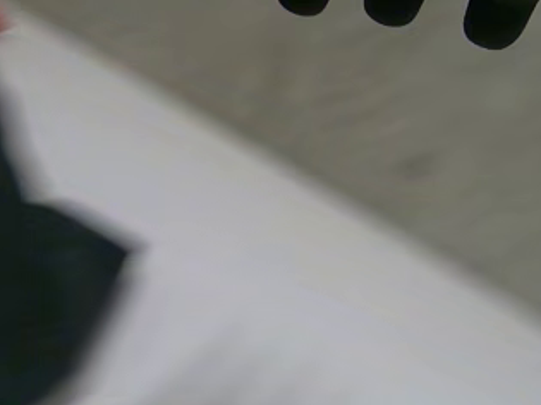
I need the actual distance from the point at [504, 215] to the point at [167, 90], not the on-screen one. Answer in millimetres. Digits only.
383
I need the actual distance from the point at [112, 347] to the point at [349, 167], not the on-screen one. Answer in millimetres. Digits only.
402
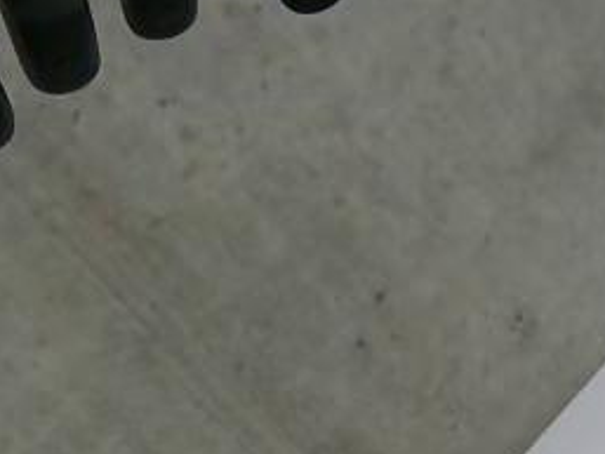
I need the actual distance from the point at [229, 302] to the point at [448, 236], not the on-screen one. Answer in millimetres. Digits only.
184
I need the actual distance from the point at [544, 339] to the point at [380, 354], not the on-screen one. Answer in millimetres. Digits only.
142
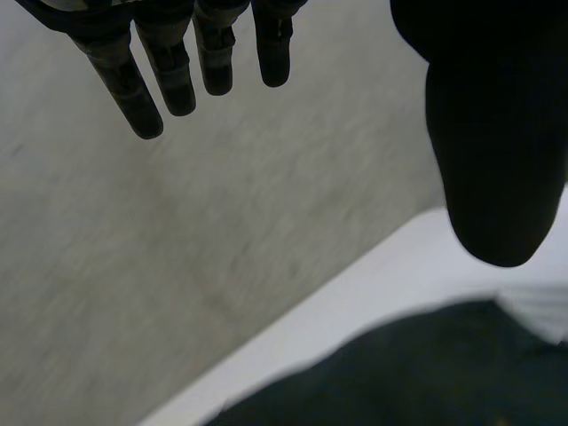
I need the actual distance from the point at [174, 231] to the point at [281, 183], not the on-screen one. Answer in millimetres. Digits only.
257
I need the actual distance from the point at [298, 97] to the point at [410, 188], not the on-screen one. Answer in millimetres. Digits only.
411
